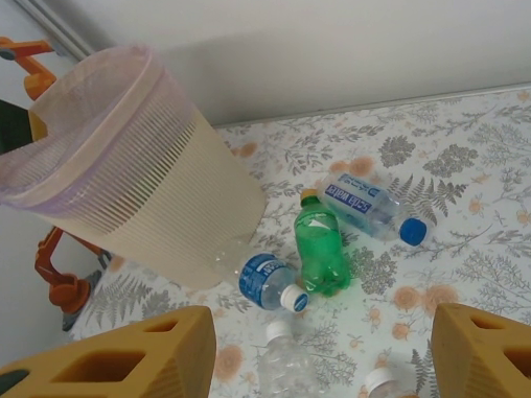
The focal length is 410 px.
**Question:** Distance between end-effector fingertips and the blue cap @ (x=414, y=229)? (in m)
**Answer:** 0.422

**Question:** Distance between end-effector fingertips and the green bottle @ (x=325, y=271)? (in m)
**Answer:** 0.418

**Question:** Distance between end-effector fingertips and the white cap @ (x=293, y=297)? (in m)
**Answer:** 0.433

**Question:** Distance between end-effector fingertips and the white-capped bottle @ (x=264, y=280)? (in m)
**Answer:** 0.445

